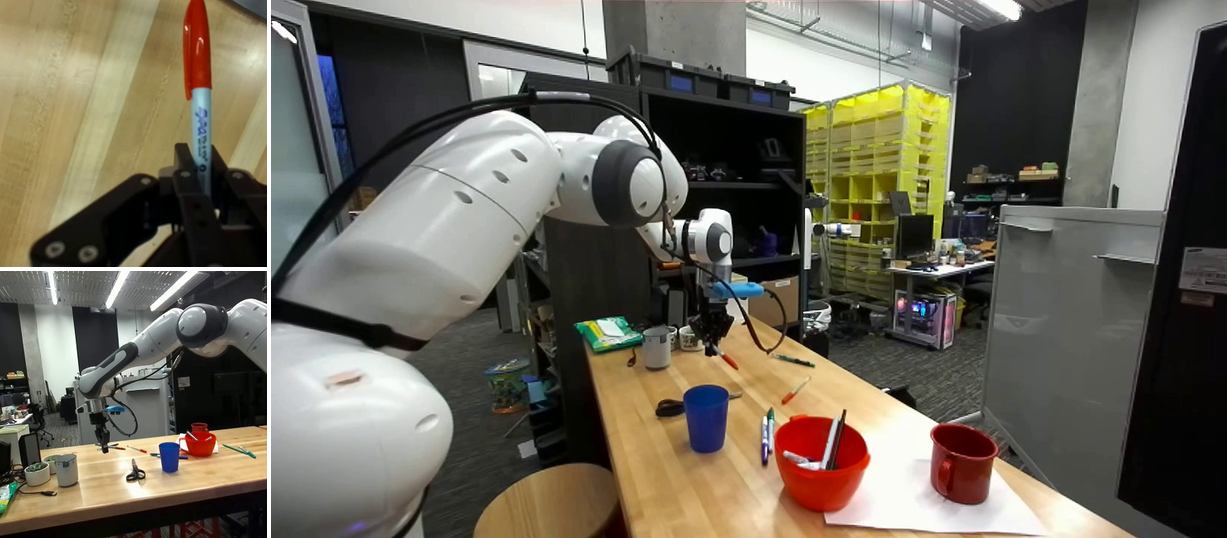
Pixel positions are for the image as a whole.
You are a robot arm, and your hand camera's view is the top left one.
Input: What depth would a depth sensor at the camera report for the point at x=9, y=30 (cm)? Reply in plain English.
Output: The point at x=9, y=30 has a depth from the camera of 19.6 cm.
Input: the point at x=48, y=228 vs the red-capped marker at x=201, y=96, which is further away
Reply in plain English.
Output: Of the two, the point at x=48, y=228 and the red-capped marker at x=201, y=96, the farther is the point at x=48, y=228.
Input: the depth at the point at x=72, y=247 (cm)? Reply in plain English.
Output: The point at x=72, y=247 lies at roughly 8.4 cm from the camera.
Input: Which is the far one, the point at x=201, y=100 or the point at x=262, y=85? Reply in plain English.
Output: Comparing how far the point at x=201, y=100 and the point at x=262, y=85 are from the camera, the farther is the point at x=262, y=85.
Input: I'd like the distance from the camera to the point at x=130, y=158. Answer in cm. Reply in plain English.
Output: The point at x=130, y=158 lies at roughly 22.7 cm from the camera.
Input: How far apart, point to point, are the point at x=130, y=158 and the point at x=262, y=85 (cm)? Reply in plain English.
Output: In the real scene, the point at x=130, y=158 and the point at x=262, y=85 are separated by 12.5 cm, point to point.
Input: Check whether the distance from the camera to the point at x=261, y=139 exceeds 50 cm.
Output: no
